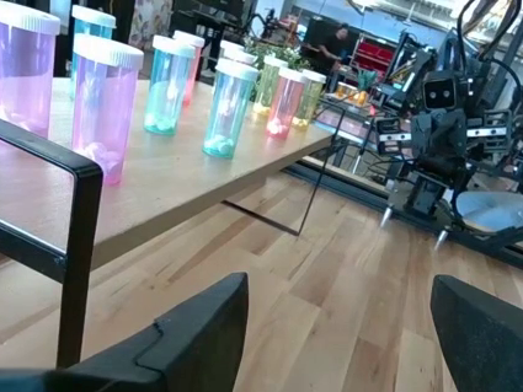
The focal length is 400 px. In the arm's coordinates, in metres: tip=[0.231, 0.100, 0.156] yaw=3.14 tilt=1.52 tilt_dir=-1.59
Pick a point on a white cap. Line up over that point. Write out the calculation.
White cap: pixel (100, 49)
Going straight down, the gripper lands: below the picture
Error right in the picture ≈ -0.110 m
Error up in the picture ≈ 0.080 m
Picture right, in the arm's axes = (cos(yaw), sin(yaw)) = (cos(3.14), sin(3.14)) = (-1.000, 0.002)
Picture up, in the arm's axes = (-sin(yaw), cos(yaw)) = (-0.002, -1.000)
Move = error right * picture right + error up * picture up = -0.110 * (-1.000, 0.002) + 0.080 * (-0.002, -1.000) = (0.110, -0.080) m
Goal = tip + move = (0.231, 0.100) + (0.110, -0.080) = (0.341, 0.020) m
Length of the move = sqrt(0.110^2 + (-0.080)^2) = 0.136 m
Lined up already (within 0.02 m)? 0.136 >= 0.02, so no
